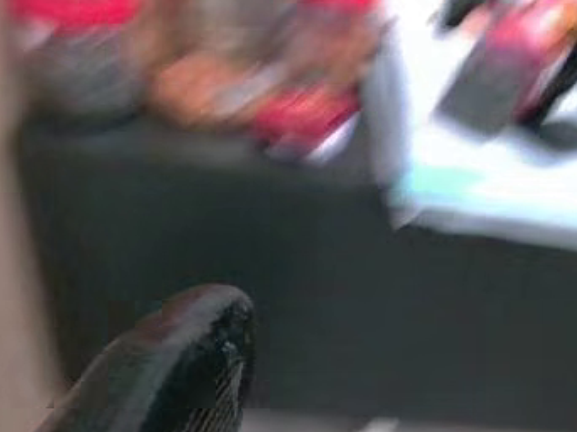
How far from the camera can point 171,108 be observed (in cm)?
68.8

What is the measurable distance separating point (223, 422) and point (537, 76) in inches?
23.08

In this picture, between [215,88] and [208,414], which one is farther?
[215,88]

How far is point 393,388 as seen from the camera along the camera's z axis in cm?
75.3

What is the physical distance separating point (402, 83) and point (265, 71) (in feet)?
0.44

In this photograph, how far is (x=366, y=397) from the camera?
0.76 meters

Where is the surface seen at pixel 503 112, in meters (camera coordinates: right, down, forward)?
(0.187, -0.091, 0.585)

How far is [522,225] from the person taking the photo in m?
0.57

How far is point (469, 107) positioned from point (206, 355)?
1.830 feet

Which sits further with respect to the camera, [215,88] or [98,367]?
[215,88]

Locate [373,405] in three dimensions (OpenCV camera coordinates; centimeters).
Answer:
(9.8, 21.8, 76.7)

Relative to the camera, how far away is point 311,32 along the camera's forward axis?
0.73 meters

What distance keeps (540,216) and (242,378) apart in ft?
1.71

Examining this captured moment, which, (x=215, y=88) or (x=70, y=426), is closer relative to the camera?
(x=70, y=426)

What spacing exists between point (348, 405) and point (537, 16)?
51.6 centimetres

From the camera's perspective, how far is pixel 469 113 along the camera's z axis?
0.60m

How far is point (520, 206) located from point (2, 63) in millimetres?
453

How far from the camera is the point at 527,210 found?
1.859ft

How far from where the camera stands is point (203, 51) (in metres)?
0.67

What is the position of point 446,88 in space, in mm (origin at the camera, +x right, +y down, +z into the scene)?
(143, -115, 613)

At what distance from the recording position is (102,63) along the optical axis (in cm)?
62.7
